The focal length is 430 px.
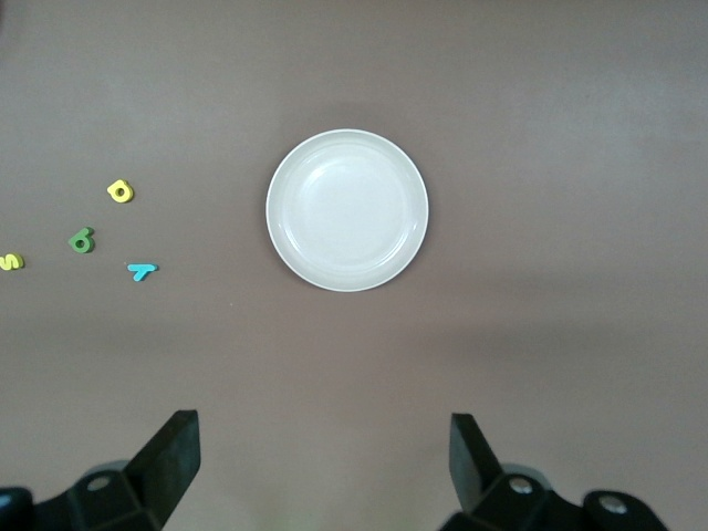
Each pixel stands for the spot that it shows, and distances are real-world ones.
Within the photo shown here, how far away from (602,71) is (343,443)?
59.3 centimetres

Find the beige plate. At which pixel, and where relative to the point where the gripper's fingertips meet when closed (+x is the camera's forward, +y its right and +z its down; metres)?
[349,211], offset (0.380, 0.001, -0.130)

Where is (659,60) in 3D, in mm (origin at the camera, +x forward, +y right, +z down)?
(514, 367, -251)

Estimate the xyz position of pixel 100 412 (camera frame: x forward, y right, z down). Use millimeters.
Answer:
(603, -365, 206)

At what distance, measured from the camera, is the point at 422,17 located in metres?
0.503

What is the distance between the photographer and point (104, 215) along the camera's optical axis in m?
0.547

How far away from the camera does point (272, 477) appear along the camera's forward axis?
0.624m

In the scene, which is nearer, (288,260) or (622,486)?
(288,260)

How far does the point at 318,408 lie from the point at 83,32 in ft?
1.829

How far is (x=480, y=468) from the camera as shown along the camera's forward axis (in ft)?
0.374

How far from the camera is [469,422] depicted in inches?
5.36

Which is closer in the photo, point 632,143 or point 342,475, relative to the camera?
point 632,143

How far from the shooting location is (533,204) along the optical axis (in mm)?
547

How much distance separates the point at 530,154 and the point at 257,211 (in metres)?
0.353

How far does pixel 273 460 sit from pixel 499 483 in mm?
582

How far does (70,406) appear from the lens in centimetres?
60.1

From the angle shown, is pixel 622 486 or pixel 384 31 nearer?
pixel 384 31

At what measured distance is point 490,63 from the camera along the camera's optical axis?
514 mm
